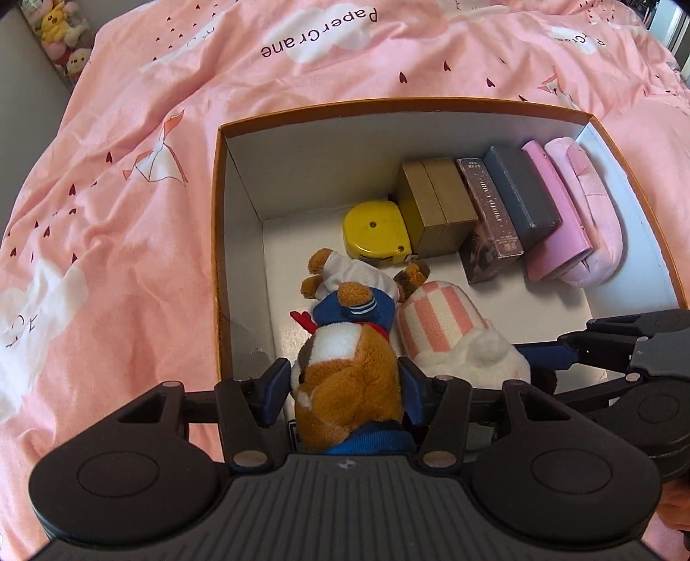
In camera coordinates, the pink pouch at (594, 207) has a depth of 16.7 centimetres.
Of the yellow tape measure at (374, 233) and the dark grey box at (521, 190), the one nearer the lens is the dark grey box.
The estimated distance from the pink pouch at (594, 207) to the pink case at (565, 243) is 3.7 centimetres.
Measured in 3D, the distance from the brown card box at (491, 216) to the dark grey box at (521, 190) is 2.9 centimetres.
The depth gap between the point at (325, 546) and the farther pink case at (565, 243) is 13.9 centimetres.
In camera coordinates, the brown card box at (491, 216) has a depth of 19.1 centimetres.
